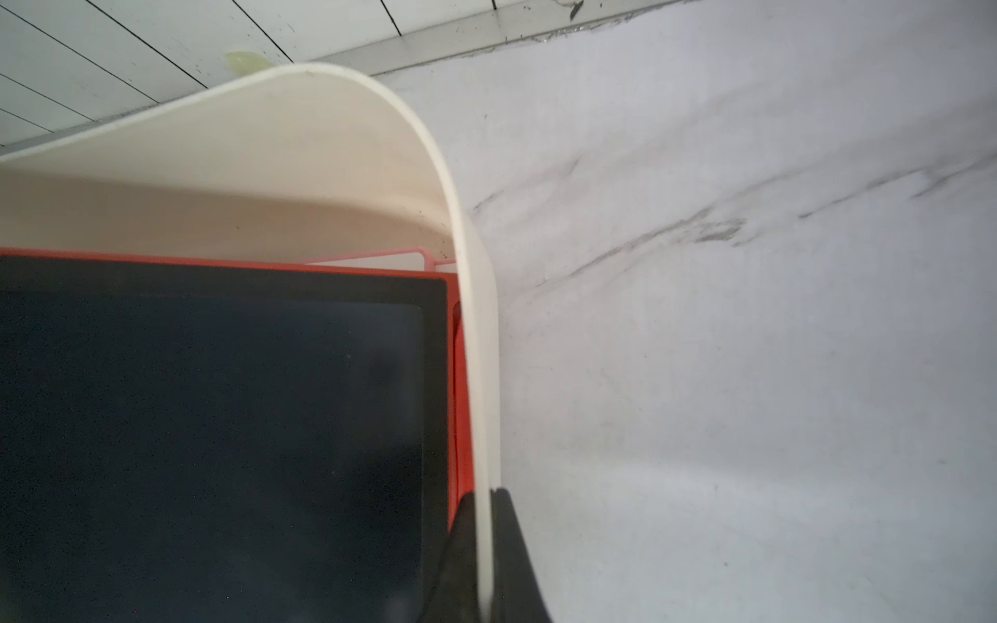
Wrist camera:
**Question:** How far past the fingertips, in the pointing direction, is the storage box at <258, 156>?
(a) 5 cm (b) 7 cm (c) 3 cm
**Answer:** a

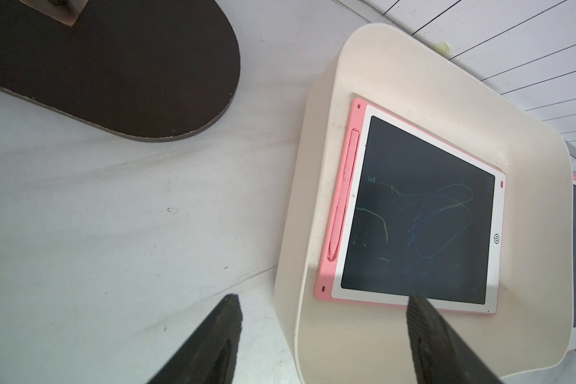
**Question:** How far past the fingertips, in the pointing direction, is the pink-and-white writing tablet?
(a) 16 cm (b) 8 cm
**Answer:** a

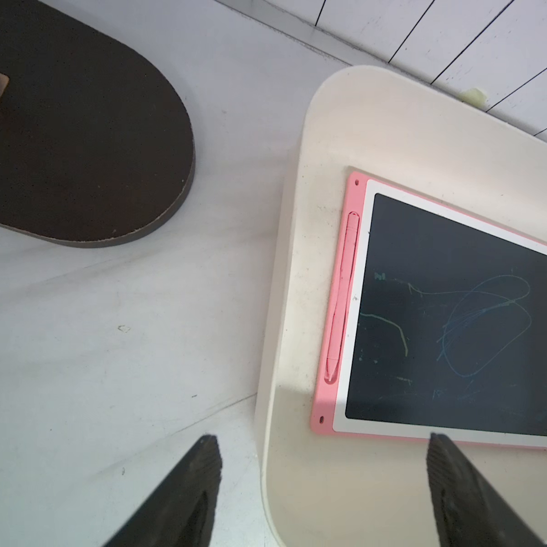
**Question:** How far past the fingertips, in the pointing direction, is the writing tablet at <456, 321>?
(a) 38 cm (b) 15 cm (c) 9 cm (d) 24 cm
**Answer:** b

